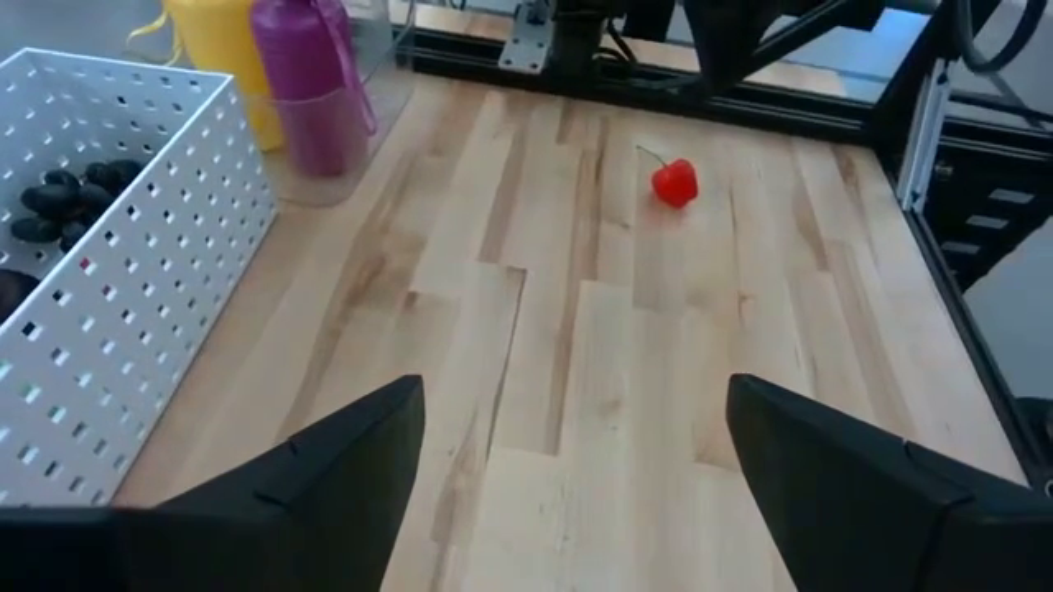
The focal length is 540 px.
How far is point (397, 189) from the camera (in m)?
0.487
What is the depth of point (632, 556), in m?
0.304
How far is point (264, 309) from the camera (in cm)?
38.9
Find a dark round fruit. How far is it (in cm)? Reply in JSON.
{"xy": [53, 199], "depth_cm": 34.7}
